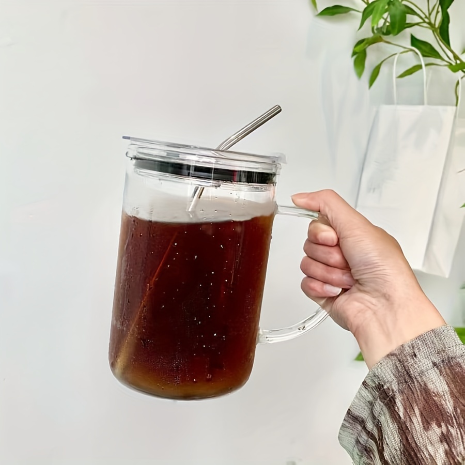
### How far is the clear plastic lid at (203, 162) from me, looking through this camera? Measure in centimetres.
Around 50.6 centimetres

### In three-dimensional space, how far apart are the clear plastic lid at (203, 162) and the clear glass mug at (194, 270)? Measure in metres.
Around 0.079 metres

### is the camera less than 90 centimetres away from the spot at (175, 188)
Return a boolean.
True

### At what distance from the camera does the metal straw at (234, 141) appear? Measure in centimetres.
Around 56.1 centimetres

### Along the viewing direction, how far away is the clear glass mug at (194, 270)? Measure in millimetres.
Around 515 millimetres

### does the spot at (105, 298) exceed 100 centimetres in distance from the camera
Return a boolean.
False

